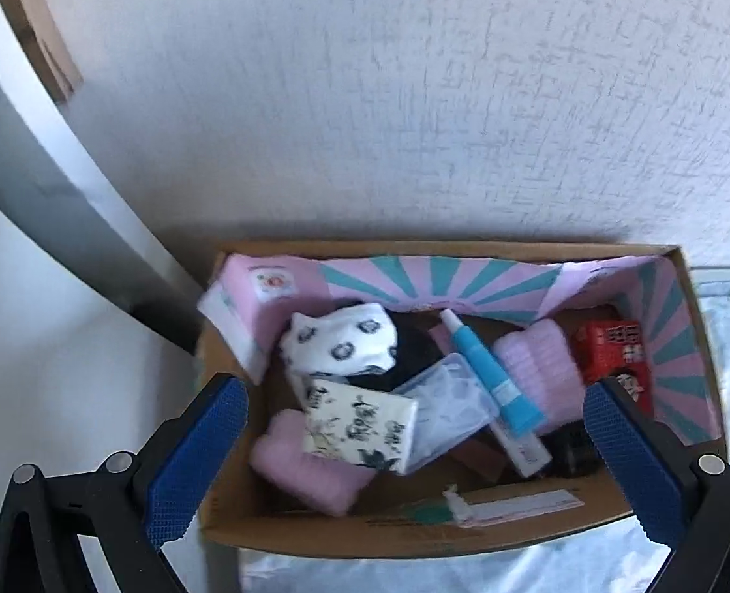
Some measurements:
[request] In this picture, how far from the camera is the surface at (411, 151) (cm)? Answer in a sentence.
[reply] Along the camera's viewing axis, the surface at (411, 151) is 19.3 centimeters out.
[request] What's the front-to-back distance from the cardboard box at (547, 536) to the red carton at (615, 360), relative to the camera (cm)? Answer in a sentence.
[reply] The red carton at (615, 360) is farther from the camera than the cardboard box at (547, 536) by 10.3 centimeters.
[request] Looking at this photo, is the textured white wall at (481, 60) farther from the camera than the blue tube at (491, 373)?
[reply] no
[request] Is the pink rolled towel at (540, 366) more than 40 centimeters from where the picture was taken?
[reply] no
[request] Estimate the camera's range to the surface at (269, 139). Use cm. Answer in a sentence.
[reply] The camera sees the surface at (269, 139) at a depth of 18.6 centimeters.
